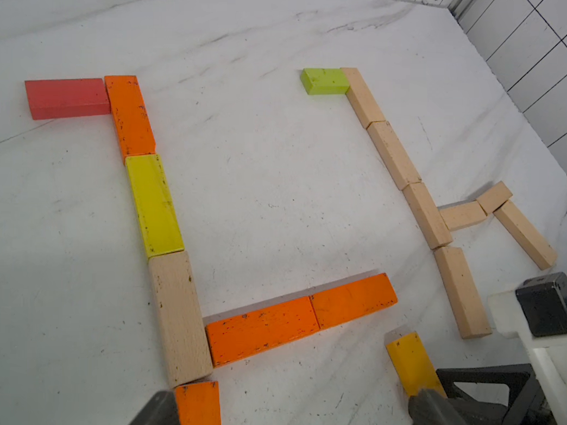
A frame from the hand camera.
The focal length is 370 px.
To grasp the plain wood block seen at [185, 348], what opening width is needed? In m, please.
~0.029 m.
What is the depth value of the yellow block seen at [159, 230]? In m, please.
~0.289 m.
The plain wooden block seen at [471, 318] — depth? In m, please.
~0.370 m.
Looking at this photo, what's the depth of the plain wood block seen at [185, 348]? In m, please.
~0.258 m.
